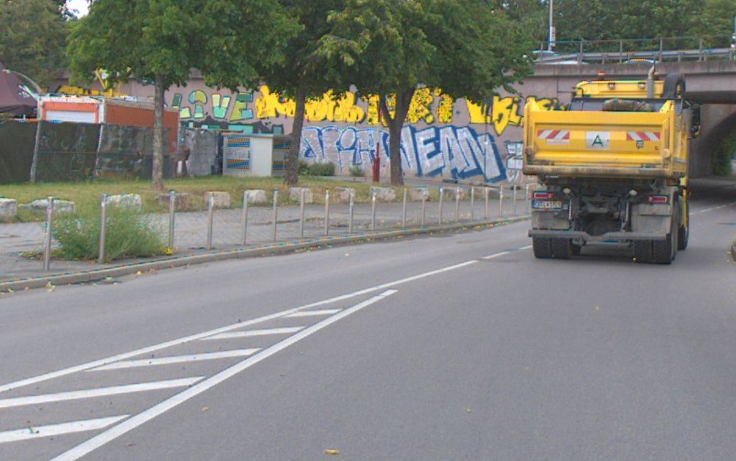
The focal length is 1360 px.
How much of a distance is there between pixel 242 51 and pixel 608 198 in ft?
52.3

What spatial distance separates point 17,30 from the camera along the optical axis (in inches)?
2712

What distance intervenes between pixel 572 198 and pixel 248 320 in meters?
10.9

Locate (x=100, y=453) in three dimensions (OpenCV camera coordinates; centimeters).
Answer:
(-139, 110, 716)

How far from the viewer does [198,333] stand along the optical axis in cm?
1247

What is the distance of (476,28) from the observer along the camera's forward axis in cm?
4926

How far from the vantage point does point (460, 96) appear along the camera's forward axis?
5258 cm

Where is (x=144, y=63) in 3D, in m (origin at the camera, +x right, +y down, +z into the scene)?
(-6.18, -4.38, 37.63)

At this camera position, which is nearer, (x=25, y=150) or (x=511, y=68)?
(x=25, y=150)

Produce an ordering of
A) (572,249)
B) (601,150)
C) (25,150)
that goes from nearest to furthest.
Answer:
(601,150)
(572,249)
(25,150)

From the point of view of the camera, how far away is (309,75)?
43.6 m

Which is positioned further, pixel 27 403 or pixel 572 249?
pixel 572 249

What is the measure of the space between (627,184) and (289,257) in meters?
5.88

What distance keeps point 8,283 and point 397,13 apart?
27287 millimetres

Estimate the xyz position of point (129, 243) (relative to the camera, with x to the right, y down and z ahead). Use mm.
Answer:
(-3380, 163, 19390)

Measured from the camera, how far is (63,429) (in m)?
7.84

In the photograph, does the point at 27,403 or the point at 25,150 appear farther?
the point at 25,150

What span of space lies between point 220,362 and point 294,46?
33.2 m

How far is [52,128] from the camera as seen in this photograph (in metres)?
40.0

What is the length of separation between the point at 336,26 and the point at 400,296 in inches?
1012

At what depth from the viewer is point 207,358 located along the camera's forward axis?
10961mm

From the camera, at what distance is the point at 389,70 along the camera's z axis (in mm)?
42549

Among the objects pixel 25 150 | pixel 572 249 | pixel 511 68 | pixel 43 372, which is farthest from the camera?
pixel 511 68
